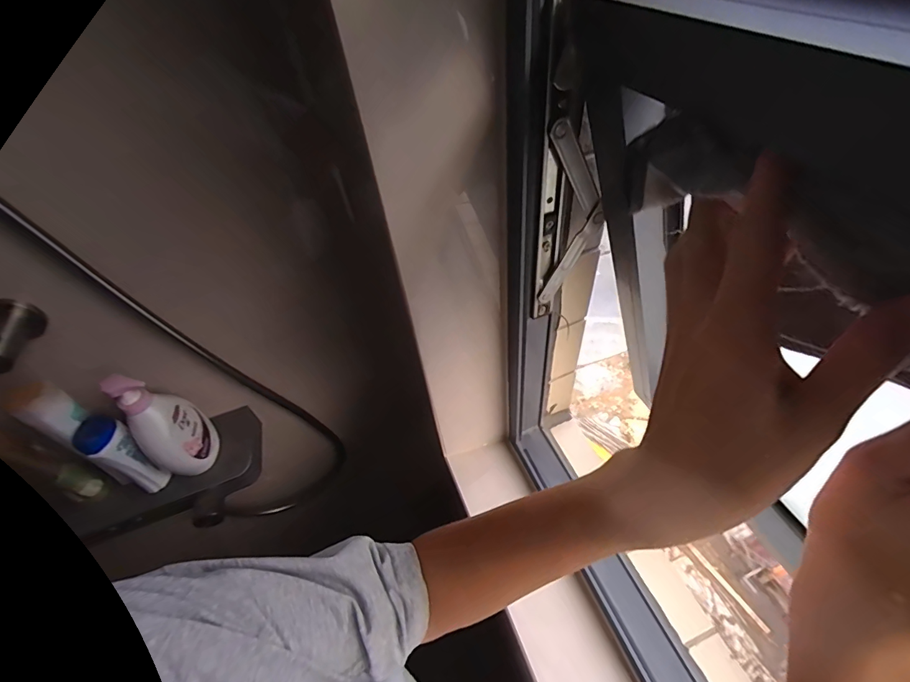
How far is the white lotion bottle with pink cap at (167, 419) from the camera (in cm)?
60.1
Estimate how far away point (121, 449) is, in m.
0.583
